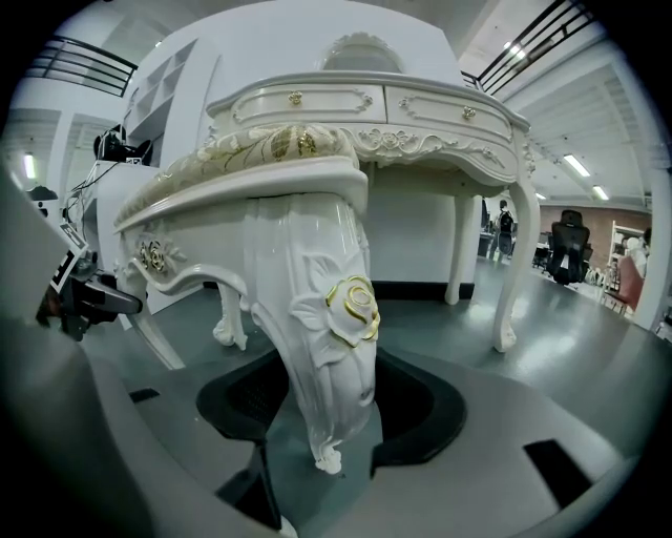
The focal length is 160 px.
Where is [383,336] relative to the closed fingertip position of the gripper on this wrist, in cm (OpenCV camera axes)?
(17.2, 18.0, 39.7)

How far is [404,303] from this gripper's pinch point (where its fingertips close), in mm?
738

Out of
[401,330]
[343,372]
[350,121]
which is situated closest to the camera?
[343,372]

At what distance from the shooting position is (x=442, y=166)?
0.365 metres

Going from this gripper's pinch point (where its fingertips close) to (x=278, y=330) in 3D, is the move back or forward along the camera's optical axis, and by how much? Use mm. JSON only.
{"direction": "back", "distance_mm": 39}

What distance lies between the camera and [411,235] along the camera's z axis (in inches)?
28.98

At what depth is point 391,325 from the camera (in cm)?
57.0

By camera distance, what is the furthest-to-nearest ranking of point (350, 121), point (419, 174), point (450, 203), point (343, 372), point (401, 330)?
point (450, 203) > point (401, 330) > point (419, 174) > point (350, 121) > point (343, 372)

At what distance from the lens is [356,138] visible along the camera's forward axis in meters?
0.336

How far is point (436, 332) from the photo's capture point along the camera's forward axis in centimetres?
49.2

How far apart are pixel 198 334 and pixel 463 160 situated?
0.986 metres

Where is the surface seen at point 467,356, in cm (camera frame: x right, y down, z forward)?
(38.9, 26.0, 35.0)

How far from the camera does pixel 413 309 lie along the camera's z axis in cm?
67.6

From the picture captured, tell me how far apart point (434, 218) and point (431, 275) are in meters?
0.302

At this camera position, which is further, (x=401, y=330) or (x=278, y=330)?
(x=401, y=330)

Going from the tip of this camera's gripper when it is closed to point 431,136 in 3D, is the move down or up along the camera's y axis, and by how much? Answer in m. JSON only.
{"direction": "up", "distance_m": 0.405}

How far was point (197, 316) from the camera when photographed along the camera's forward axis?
54.7 cm

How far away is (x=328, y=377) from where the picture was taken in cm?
6.0

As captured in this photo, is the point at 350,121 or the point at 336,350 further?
the point at 350,121

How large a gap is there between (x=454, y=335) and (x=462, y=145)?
0.599 m

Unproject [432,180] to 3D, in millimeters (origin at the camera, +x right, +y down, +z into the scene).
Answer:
(311, -284, 426)

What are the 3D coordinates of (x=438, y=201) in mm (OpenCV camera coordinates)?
(507, -331, 667)

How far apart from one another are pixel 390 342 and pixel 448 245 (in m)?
0.600

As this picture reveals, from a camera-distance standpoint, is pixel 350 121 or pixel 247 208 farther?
pixel 350 121

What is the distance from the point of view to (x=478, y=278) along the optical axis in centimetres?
84.6

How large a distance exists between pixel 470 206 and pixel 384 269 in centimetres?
48.0
